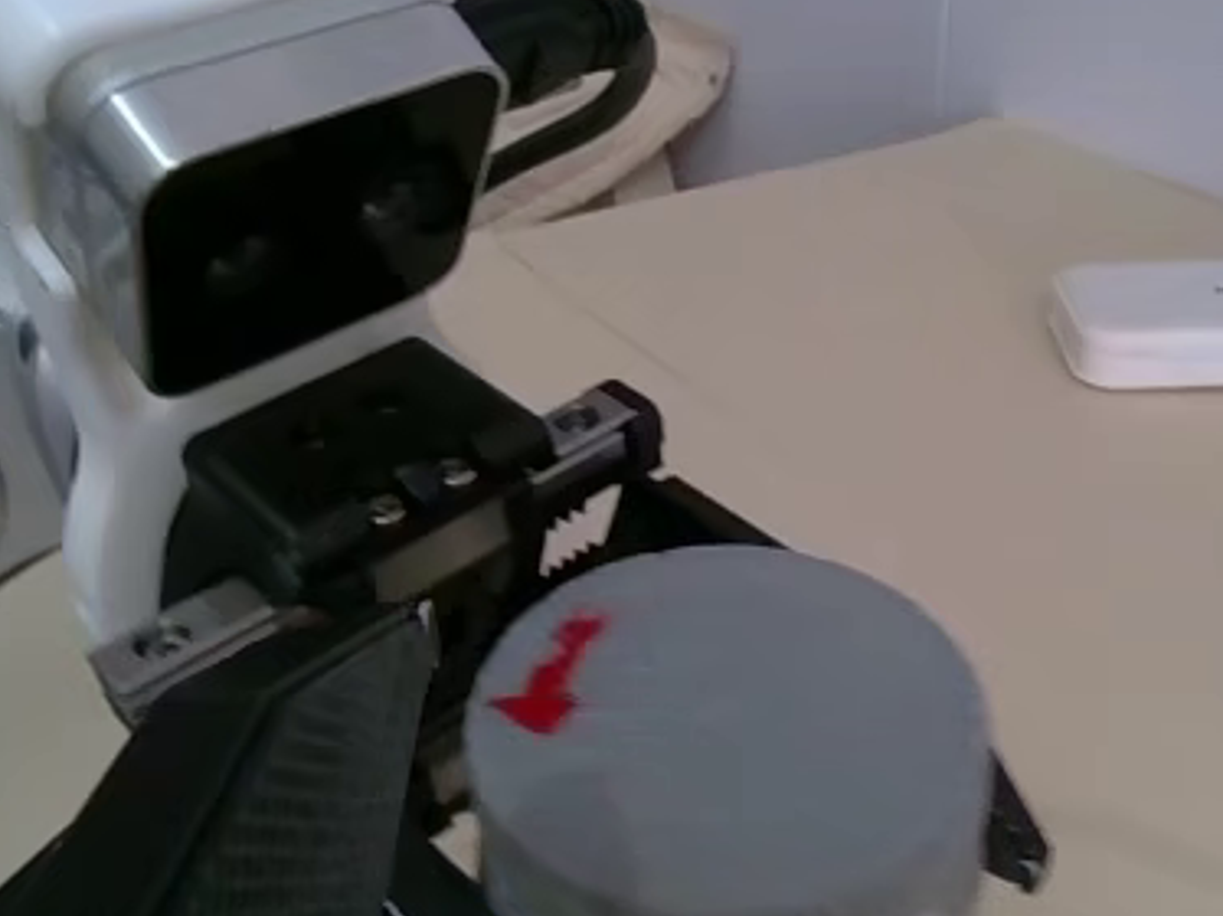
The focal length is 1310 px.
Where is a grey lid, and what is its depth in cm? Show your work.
Pixel: (753, 796)
Edges: (469, 762), (989, 762)
Span in the image = 989 − 469 = 520 px
Actual span ≈ 4.8 cm
Distance from the camera = focal length × actual span ÷ span in the image = 1310 × 4.8 ÷ 520 = 12.1 cm
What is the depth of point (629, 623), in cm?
13.6
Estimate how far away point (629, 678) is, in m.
0.127
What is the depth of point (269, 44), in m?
0.124
